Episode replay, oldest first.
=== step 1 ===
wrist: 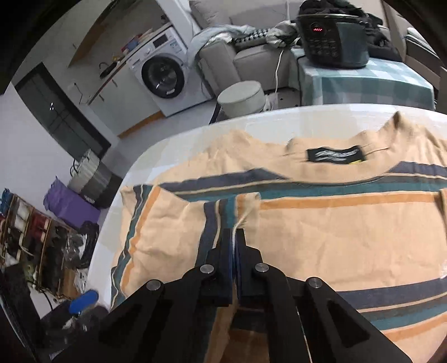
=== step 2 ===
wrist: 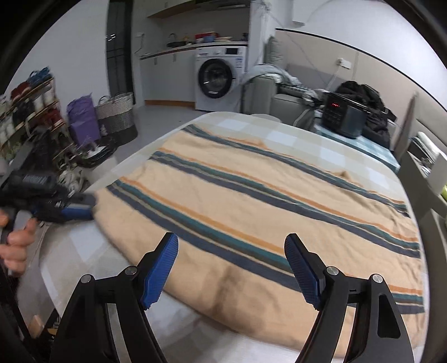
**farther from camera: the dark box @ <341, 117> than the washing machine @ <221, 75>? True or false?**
false

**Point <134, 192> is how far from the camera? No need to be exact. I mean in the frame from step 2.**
26 cm

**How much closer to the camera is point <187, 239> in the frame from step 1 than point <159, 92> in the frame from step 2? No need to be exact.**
209 cm

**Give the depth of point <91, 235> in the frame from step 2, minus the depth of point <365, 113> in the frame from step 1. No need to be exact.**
3 cm

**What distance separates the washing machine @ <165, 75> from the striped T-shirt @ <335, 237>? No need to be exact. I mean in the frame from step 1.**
191 cm

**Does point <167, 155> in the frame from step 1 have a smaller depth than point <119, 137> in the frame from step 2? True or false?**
true

